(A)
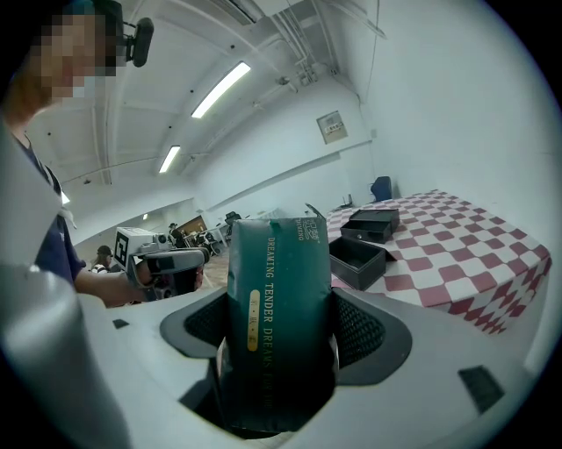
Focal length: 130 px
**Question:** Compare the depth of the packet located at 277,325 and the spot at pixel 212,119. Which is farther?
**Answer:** spot at pixel 212,119

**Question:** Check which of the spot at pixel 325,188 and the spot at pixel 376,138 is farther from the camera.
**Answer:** spot at pixel 325,188

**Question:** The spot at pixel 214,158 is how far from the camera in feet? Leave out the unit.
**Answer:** 11.7

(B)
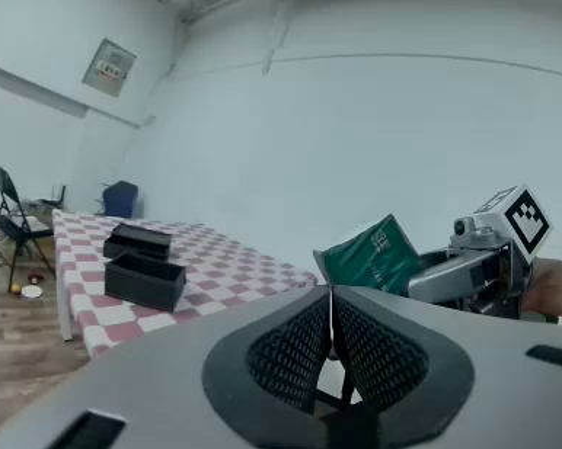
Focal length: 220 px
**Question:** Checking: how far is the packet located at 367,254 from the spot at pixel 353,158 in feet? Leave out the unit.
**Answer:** 3.5

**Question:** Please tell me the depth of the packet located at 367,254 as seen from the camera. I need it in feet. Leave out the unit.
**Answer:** 0.6

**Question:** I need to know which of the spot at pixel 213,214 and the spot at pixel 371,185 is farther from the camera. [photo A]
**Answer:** spot at pixel 213,214

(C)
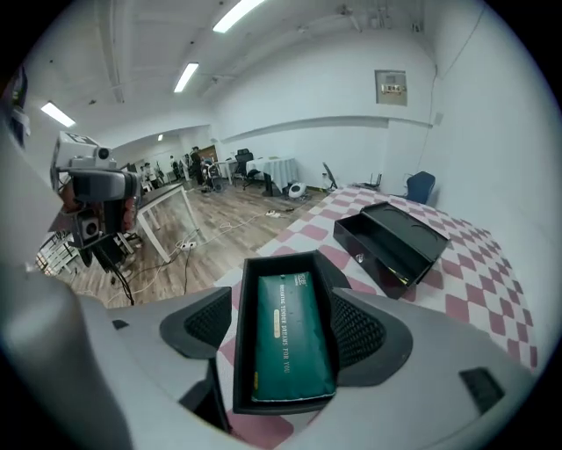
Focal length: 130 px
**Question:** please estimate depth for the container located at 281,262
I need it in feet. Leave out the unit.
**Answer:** 0.7

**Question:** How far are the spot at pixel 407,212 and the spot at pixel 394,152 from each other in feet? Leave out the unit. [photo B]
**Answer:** 1.1

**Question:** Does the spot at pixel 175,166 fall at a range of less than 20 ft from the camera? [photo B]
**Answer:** yes

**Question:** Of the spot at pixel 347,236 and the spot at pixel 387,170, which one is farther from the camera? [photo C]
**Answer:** spot at pixel 387,170

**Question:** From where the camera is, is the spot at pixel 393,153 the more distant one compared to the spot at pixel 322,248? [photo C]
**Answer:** yes

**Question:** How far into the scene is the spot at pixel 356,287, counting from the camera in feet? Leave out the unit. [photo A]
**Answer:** 1.1

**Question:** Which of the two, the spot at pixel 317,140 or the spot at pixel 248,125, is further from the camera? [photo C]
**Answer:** spot at pixel 248,125

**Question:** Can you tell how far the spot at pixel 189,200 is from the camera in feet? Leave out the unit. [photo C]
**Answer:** 10.7

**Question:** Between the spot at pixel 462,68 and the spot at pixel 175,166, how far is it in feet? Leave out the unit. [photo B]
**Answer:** 7.8

